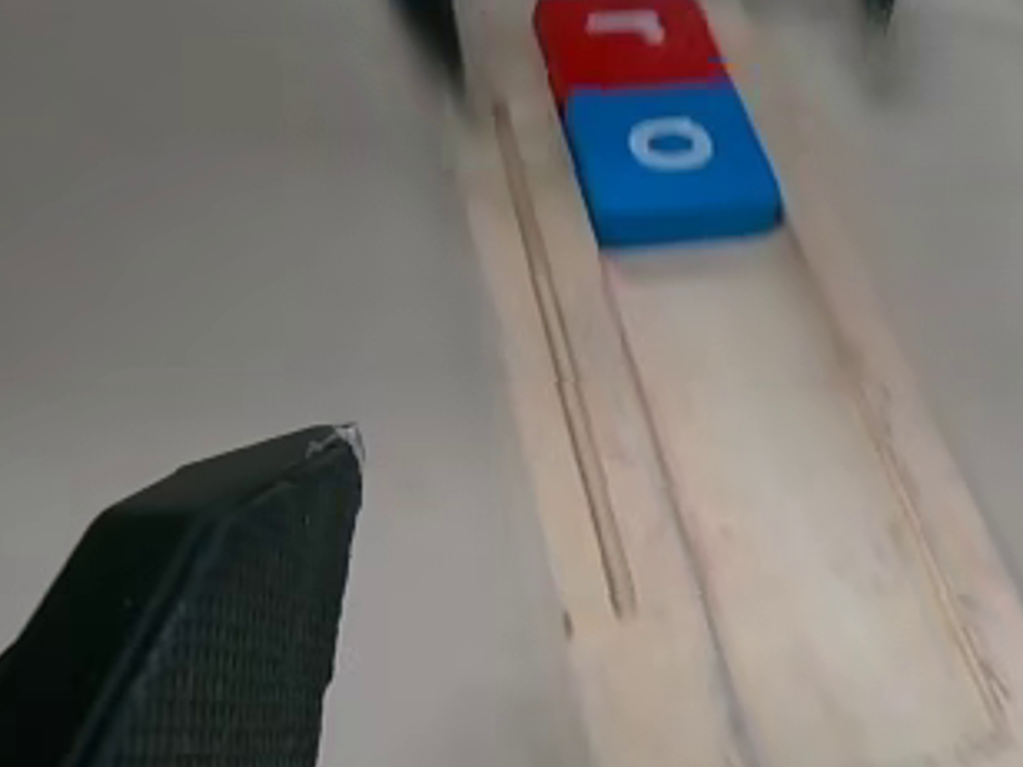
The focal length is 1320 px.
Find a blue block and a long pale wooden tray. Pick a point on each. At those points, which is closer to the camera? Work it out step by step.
Blue block: at (675, 170), depth ~ 21.7 cm
Long pale wooden tray: at (808, 659), depth ~ 16.6 cm
Comparison: 16.6 < 21.7
Closer: long pale wooden tray
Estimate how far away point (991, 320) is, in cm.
21.2
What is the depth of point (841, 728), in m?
0.16
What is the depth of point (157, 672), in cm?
6.5
